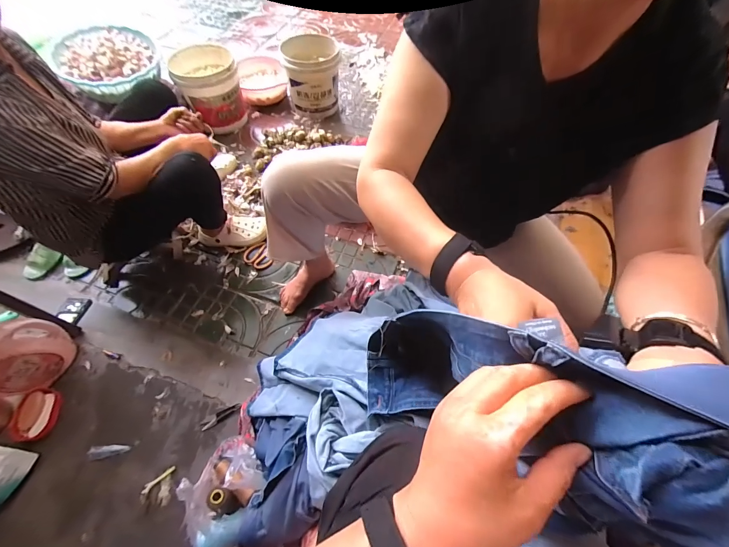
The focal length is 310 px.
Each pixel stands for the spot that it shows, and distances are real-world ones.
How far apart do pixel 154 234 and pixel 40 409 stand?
1.782 feet

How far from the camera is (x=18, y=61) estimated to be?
2.106 ft

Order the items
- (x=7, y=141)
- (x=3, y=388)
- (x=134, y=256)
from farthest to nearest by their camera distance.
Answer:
1. (x=134, y=256)
2. (x=3, y=388)
3. (x=7, y=141)

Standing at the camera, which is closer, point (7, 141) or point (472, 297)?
point (472, 297)

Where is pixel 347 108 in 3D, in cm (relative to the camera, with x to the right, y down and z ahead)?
(-9.1, -86.1, 164.3)

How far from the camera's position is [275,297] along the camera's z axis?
39.93 inches

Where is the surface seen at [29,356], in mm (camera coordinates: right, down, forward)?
(-811, 202, 763)

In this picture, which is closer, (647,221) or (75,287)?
(647,221)

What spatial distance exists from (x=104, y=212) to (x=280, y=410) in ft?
2.231

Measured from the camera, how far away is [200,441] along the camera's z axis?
77.1 cm

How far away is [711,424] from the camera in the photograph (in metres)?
0.163

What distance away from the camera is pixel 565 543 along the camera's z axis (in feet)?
0.939

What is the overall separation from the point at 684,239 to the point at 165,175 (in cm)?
102.7

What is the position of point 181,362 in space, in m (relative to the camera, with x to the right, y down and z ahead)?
(-0.502, 0.244, 0.862)

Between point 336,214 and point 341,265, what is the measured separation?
366 mm

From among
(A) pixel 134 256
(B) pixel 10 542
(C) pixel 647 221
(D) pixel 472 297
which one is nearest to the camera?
(D) pixel 472 297

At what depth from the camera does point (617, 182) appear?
0.452 meters

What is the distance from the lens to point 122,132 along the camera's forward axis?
896 mm

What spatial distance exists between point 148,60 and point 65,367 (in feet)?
3.733

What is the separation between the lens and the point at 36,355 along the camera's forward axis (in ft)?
2.563

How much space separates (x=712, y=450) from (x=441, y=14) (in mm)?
459

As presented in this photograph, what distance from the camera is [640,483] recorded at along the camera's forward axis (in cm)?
16.3
